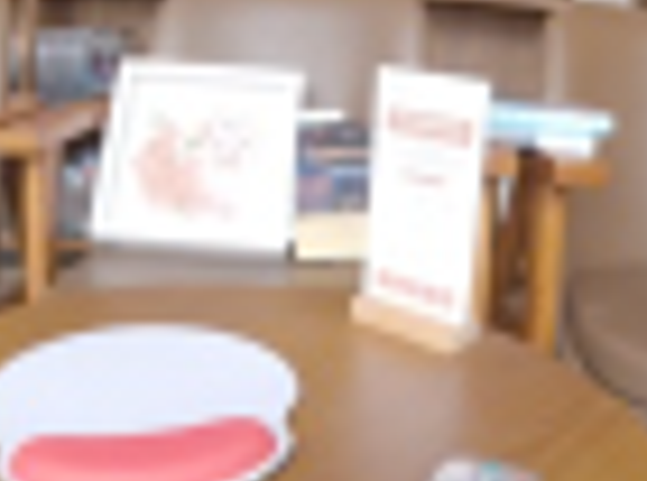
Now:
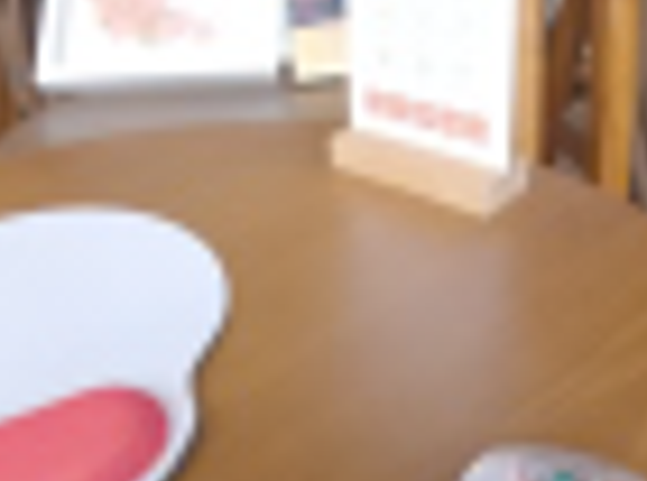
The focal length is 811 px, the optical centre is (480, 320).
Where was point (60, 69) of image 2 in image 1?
[108, 224]
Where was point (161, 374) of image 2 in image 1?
[266, 415]
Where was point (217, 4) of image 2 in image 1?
[238, 190]
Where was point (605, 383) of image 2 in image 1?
[518, 439]
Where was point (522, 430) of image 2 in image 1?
[470, 455]
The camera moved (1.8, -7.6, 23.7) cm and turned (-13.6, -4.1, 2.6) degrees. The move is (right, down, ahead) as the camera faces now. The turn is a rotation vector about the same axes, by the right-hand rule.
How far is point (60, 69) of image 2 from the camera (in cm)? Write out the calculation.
Same point in image 1: (108, 224)
Lens distortion: too large to triangulate
Depth by eye ≈ 82.4 cm
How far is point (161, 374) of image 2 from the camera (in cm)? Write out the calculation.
Same point in image 1: (266, 415)
Lens distortion: too large to triangulate
Depth by eye ≈ 29.5 cm
